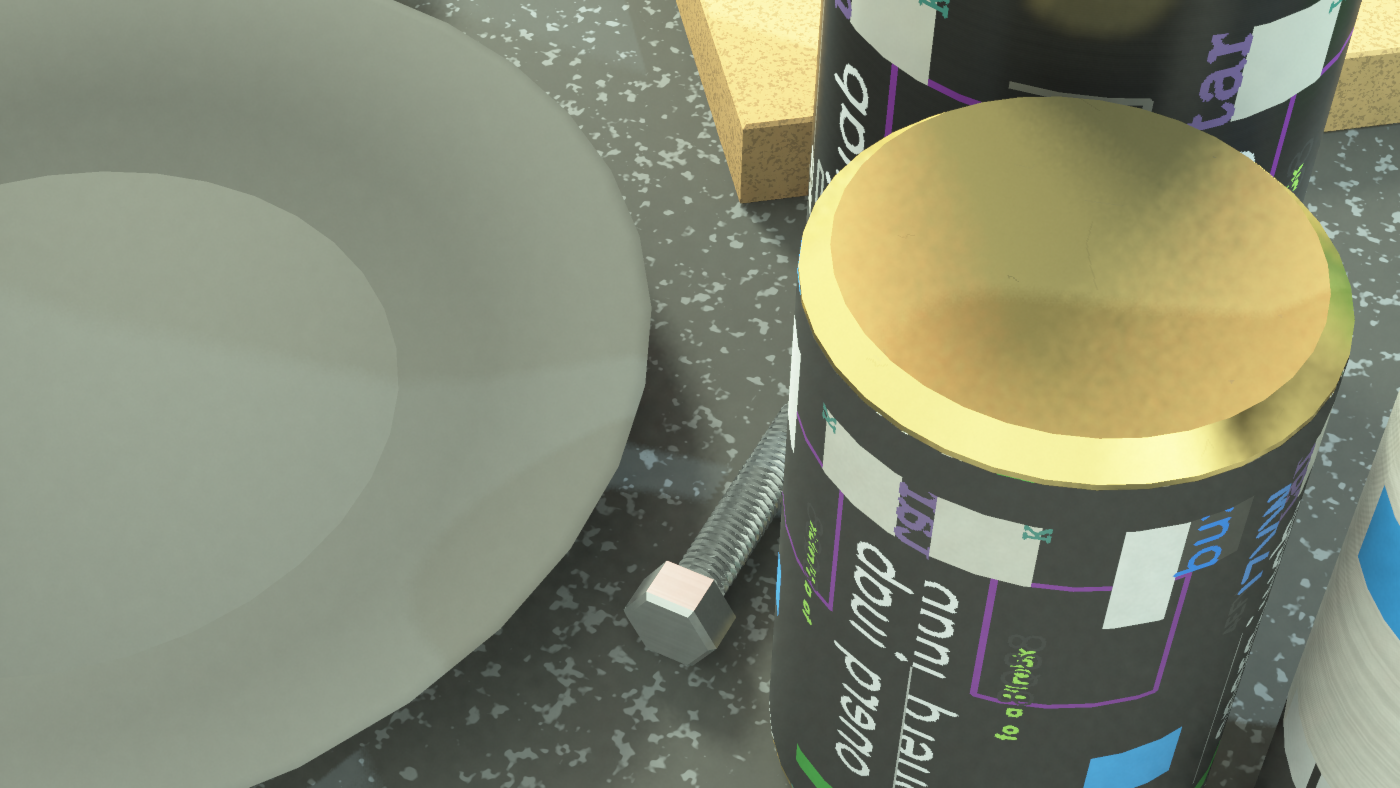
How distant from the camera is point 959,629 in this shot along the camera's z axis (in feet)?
0.95

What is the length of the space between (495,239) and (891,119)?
0.11m

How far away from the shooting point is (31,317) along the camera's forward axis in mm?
425

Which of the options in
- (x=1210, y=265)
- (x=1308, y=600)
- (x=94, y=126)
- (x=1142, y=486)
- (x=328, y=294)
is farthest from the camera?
(x=94, y=126)

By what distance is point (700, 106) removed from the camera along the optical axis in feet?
1.57

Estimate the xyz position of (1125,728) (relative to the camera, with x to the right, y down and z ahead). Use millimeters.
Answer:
(60, 47, 305)

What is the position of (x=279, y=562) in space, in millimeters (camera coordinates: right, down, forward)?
(-75, 30, 384)

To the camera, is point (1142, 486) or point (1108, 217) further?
point (1108, 217)

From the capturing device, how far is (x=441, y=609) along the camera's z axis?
1.175ft

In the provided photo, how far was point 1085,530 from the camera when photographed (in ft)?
0.89

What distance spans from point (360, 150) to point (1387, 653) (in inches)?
9.82

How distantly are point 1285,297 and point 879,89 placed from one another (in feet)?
0.29

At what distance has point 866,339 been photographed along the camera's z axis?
276 millimetres

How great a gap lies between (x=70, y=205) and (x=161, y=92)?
1.31 inches

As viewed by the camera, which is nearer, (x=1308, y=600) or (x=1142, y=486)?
(x=1142, y=486)

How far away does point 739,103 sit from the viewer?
1.462ft

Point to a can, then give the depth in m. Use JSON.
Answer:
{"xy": [1042, 448], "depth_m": 0.265}

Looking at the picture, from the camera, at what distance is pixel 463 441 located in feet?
1.30
